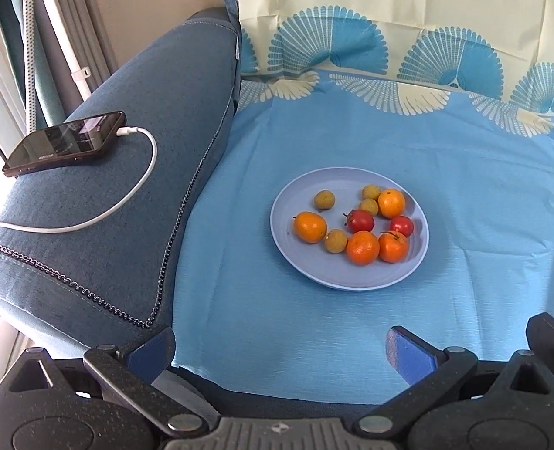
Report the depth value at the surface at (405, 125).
21.5 inches.
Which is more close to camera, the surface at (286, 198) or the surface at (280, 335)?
The surface at (280, 335).
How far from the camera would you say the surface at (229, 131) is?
22.5 inches.
